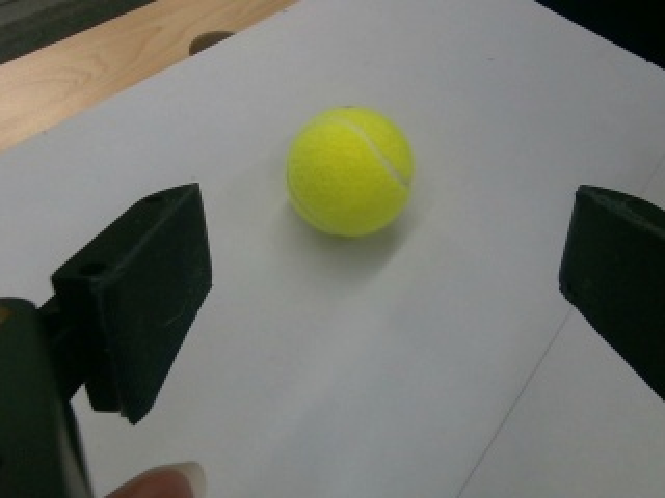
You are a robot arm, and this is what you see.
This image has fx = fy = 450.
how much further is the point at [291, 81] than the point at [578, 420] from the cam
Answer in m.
Looks like 0.11 metres.
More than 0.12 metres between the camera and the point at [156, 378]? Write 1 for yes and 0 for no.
0
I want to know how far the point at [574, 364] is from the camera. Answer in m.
That's 0.22 metres.
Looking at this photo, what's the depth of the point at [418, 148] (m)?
Depth: 0.30 metres.
